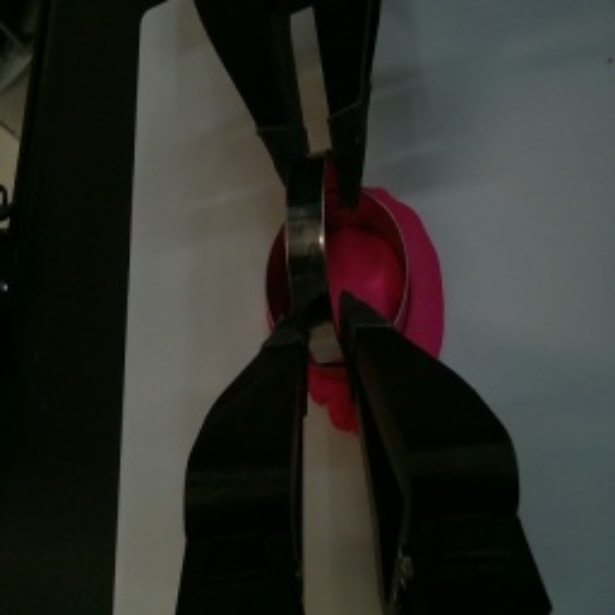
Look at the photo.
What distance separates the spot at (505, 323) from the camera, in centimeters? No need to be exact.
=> 16cm
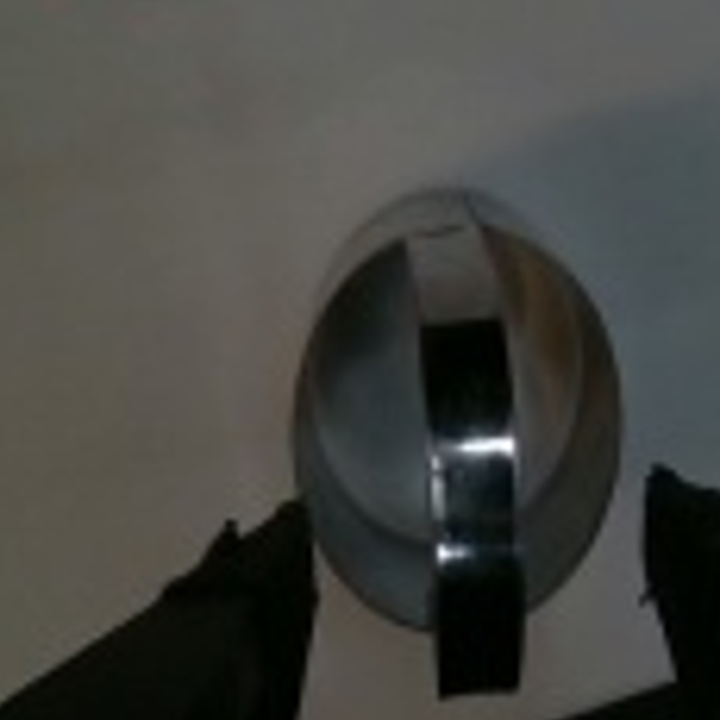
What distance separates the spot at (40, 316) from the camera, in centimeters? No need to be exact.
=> 19cm
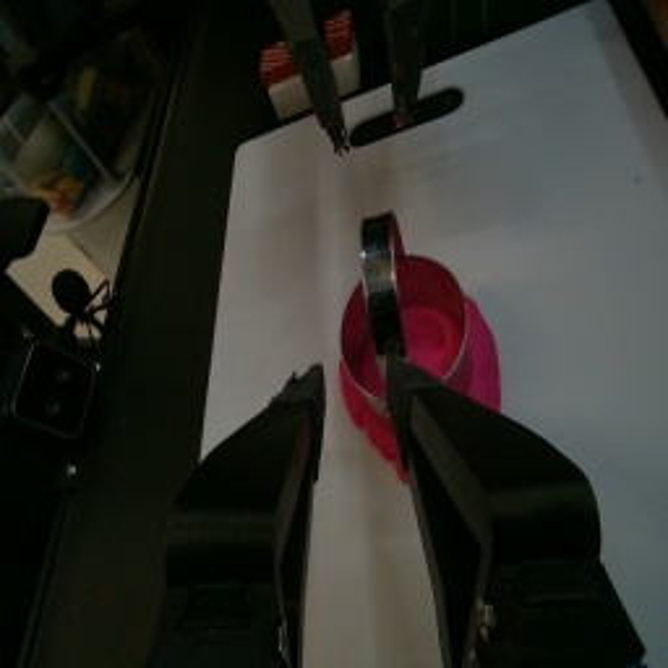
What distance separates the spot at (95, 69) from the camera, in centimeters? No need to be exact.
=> 96cm
